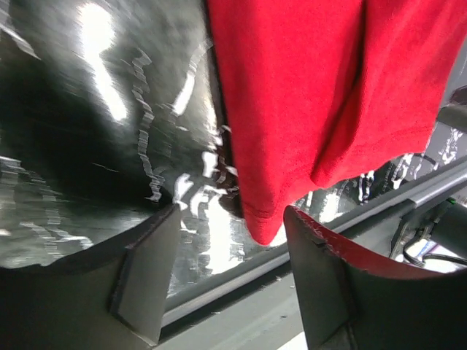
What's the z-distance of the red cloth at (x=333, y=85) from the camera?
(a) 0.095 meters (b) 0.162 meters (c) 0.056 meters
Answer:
(b) 0.162 meters
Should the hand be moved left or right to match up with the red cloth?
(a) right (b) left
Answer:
(a) right
